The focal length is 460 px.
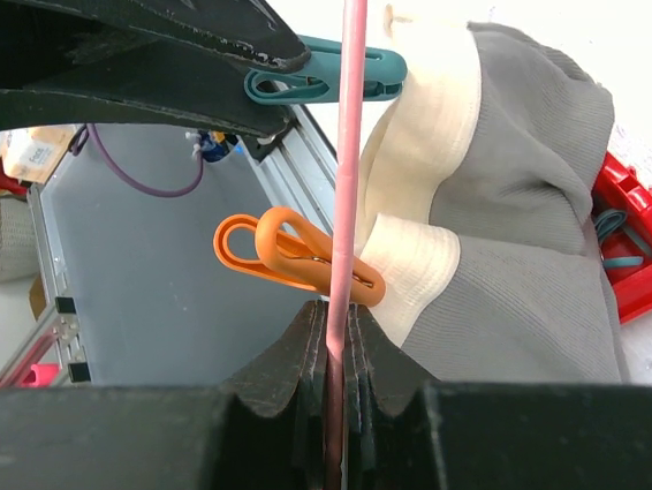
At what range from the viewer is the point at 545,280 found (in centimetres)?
19.4

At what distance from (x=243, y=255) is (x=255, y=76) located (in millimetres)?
359

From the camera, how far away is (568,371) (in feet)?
0.641

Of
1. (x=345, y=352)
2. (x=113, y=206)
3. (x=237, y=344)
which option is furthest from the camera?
(x=113, y=206)

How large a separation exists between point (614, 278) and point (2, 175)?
147.6cm

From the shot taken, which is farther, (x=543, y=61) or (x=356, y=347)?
(x=543, y=61)

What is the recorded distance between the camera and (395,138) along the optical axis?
6.85 inches

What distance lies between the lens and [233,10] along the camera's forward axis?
0.458 feet

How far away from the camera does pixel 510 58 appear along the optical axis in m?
0.190

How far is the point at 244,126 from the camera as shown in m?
0.164

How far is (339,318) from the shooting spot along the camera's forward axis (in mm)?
109

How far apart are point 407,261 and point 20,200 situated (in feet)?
8.978

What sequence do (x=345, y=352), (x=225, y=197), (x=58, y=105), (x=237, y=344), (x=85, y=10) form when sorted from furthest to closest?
(x=225, y=197) → (x=237, y=344) → (x=58, y=105) → (x=85, y=10) → (x=345, y=352)

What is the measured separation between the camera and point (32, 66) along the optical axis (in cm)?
14.9

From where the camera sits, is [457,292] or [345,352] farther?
[457,292]

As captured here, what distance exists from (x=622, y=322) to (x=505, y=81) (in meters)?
0.167

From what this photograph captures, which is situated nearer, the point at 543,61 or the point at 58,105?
the point at 58,105

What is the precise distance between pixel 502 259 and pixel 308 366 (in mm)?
122

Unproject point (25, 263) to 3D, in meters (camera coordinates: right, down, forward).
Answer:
(-1.506, 0.093, 2.292)

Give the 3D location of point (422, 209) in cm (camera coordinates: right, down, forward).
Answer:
(4.1, -1.5, 19.3)

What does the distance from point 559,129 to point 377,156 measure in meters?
0.095

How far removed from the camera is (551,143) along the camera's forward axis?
206 mm

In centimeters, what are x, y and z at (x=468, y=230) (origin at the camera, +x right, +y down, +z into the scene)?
(6.4, -0.7, 20.3)
